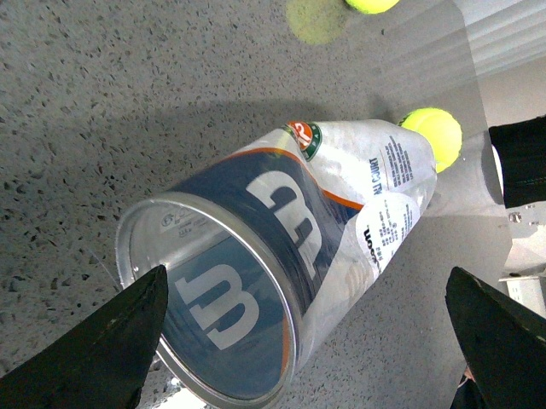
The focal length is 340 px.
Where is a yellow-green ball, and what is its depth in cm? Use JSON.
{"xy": [435, 123], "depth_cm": 32.4}
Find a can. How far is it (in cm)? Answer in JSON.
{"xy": [268, 244], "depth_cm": 9.8}
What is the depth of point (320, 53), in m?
0.283
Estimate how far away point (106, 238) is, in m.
0.128
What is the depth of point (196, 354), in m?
0.130
